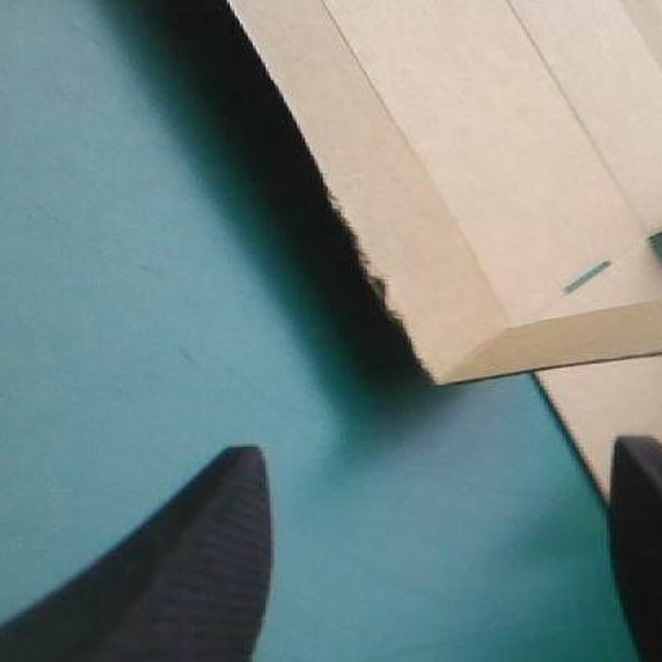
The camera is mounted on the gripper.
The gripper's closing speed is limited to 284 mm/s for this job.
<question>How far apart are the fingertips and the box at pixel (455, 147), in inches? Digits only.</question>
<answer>10.6</answer>
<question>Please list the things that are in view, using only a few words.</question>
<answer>Folded cardboard, green-blue surface, two dark gripper fingers</answer>
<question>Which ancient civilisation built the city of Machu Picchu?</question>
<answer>Machu Picchu was built by the Inca civilisation in the fifteenth century.</answer>
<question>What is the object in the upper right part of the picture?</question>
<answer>It is a folded piece of tan cardboard that appears to be a box.</answer>
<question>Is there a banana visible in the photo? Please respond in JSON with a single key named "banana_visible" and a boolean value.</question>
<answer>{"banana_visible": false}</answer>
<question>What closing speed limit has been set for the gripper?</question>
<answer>The gripper's closing speed is limited to 284 mm/s.</answer>
